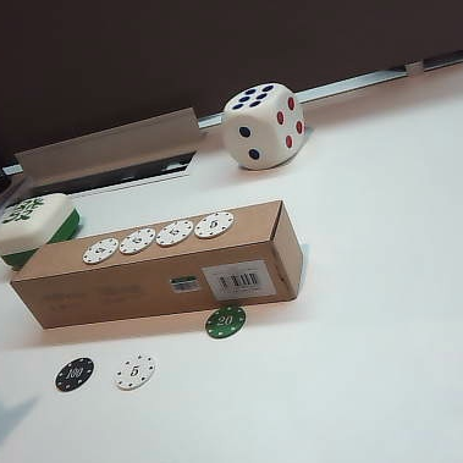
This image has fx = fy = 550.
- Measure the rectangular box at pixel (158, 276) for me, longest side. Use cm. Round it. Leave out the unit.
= 30
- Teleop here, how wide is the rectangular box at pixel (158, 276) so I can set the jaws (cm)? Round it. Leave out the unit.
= 9
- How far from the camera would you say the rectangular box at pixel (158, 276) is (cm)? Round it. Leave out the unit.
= 52
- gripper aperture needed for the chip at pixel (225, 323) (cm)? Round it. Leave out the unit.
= 4
